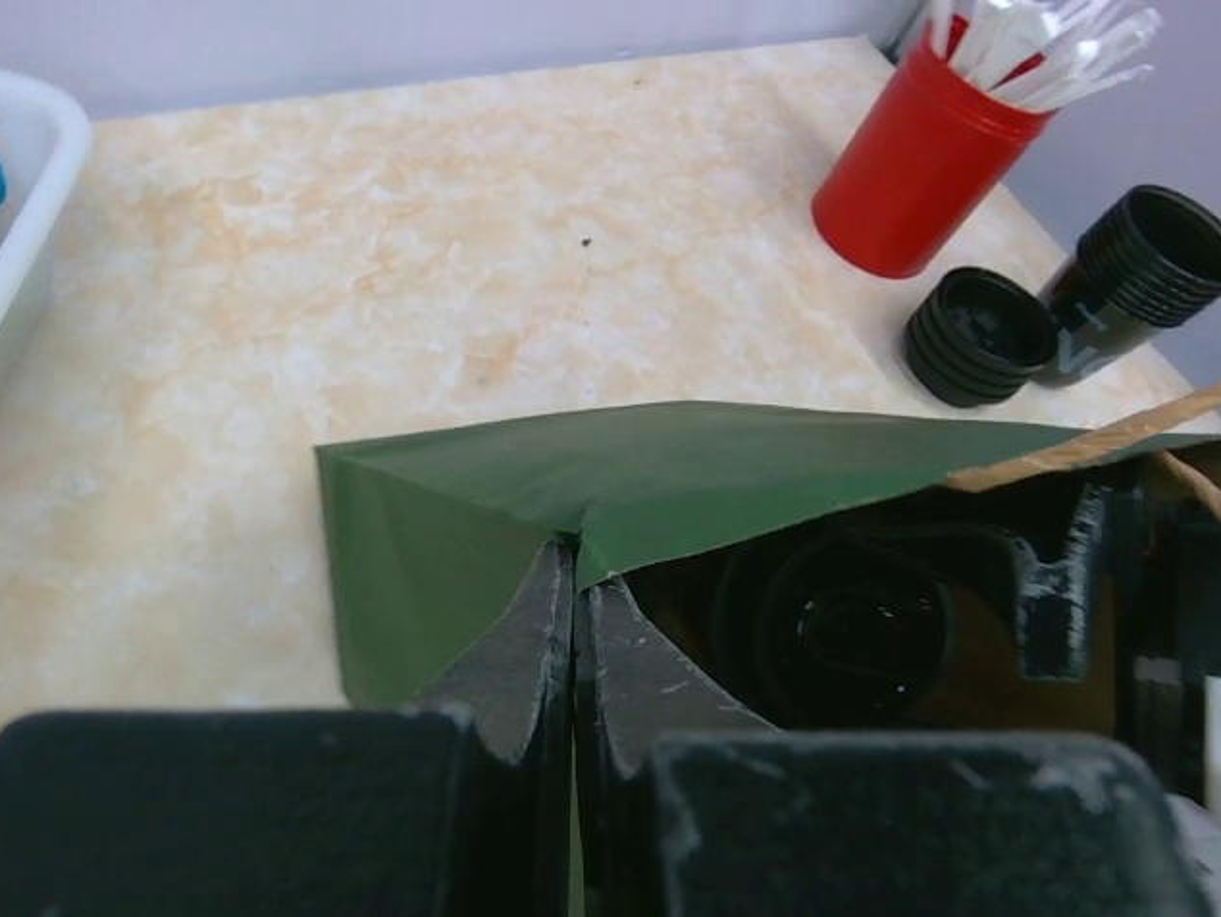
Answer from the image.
<question>Please check if the black cup at [1160, 261]'s width goes beyond 37 mm. (yes/no)</question>
<answer>Yes.</answer>
<question>The red cup at [938, 139] — real length? Answer in a sentence.</question>
<answer>Based on the photo, the length of the red cup at [938, 139] is estimated at 148 mm.</answer>
<question>camera to the red cup at [938, 139] distance pls
Answer in a sentence.</question>
<answer>From where the picture was taken, the red cup at [938, 139] is about 550 mm away.</answer>
<question>The black cup at [1160, 261] to the red cup at [938, 139], how far? Answer in a sentence.</question>
<answer>From the black cup at [1160, 261] to the red cup at [938, 139] it is 156 mm.</answer>
<question>How far away does the black cup at [1160, 261] sit from the point where this was shot? Answer in a sentence.</question>
<answer>Measured from the camera, the black cup at [1160, 261] is 510 mm away.</answer>
